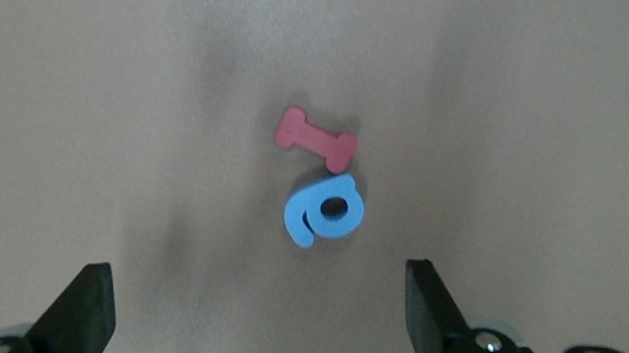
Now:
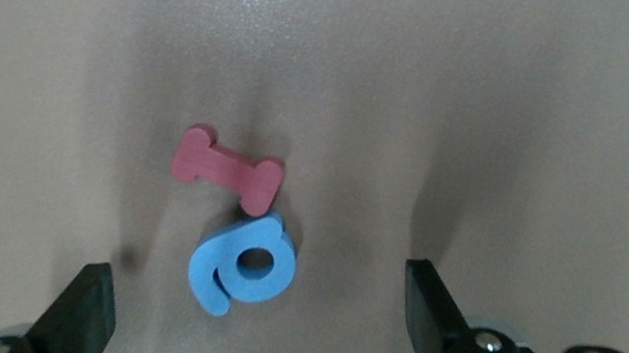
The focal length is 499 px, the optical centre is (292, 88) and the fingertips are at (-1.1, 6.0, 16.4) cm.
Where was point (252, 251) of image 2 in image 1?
[332, 199]
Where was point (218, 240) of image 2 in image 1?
[307, 191]
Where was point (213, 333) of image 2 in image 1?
[298, 262]
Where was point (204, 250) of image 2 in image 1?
[296, 198]
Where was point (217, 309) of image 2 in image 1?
[304, 243]
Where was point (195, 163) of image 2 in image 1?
[293, 134]
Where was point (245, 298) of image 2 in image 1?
[326, 234]
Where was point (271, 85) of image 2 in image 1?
[345, 76]
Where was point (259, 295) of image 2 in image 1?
[336, 232]
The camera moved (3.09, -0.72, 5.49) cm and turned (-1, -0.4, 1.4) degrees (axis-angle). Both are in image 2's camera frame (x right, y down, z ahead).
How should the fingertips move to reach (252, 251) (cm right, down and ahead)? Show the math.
In image 1: (332, 199)
Lens distortion: small
Without the rotation = (332, 199) rotated by (1, 0.4, -1.4) degrees = (338, 189)
Disparity in x = 338 - 252 = 86 px
Pixels from centre = 338 - 292 = 46 px
Depth = (focal length * move right - pixels from centre * move ahead) / disparity = (499 * 3.09 - 46 * 5.49) / 86 = (1541.91 - 252.54) / 86 = 1289.37 / 86 = 15.0 cm
Right of the camera = (x - centre x) * depth / focal length = (252 - 292) * 15.0 / 499 = -1.2 cm
Down from the camera = (y - centre y) * depth / focal length = (251 - 88) * 15.0 / 499 = 4.9 cm
From the fingertips = (right, down, depth) - fingertips = (-1.2, 4.9, 15.0) - (-1.1, 6.0, 16.4) = (-0.1, -1.1, -1.4) cm
If I closed now, would that point be between the fingertips? maybe
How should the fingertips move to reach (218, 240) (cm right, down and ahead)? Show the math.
In image 1: (307, 191)
Lens distortion: small
Without the rotation = (307, 191) rotated by (1, 0.4, -1.4) degrees = (313, 182)
Disparity in x = 313 - 218 = 95 px
Pixels from centre = 313 - 292 = 21 px
Depth = (focal length * move right - pixels from centre * move ahead) / disparity = (499 * 3.09 - 21 * 5.49) / 95 = (1541.91 - 115.29) / 95 = 1426.62 / 95 = 15.0 cm
Right of the camera = (x - centre x) * depth / focal length = (218 - 292) * 15.0 / 499 = -2.2 cm
Down from the camera = (y - centre y) * depth / focal length = (240 - 88) * 15.0 / 499 = 4.6 cm
From the fingertips = (right, down, depth) - fingertips = (-2.2, 4.6, 15.0) - (-1.1, 6.0, 16.4) = (-1.1, -1.4, -1.4) cm
If I closed now, would that point be between the fingertips? maybe
